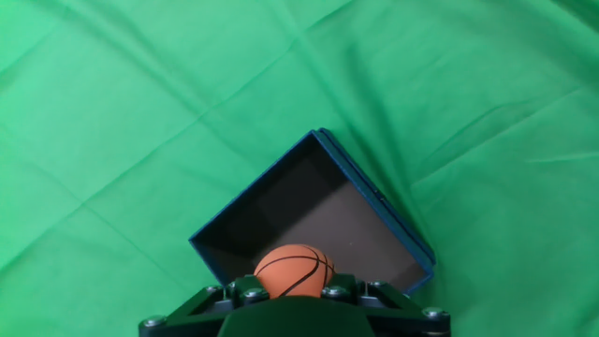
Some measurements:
Prompt: Which is closer: the surface at column 2, row 152, the surface at column 568, row 318?
Response: the surface at column 568, row 318

Prompt: What depth would a depth sensor at the camera report for the surface at column 518, row 199?
Response: approx. 0.379 m

Prompt: Find the depth of the surface at column 110, row 225.
Response: approx. 0.481 m

Prompt: The surface at column 533, row 242 closer than 0.17 m to the lens?
Response: no

Prompt: how far apart the surface at column 568, row 318 and the surface at column 2, row 152
Response: approx. 0.630 m

Prompt: Range to the surface at column 289, row 20?
Response: approx. 0.424 m

Prompt: how far away is the surface at column 289, row 20 from the surface at column 533, row 242
Response: approx. 0.309 m

Prompt: Judging from the image, how far is the surface at column 110, row 225 from the surface at column 518, row 199?
Response: approx. 0.423 m

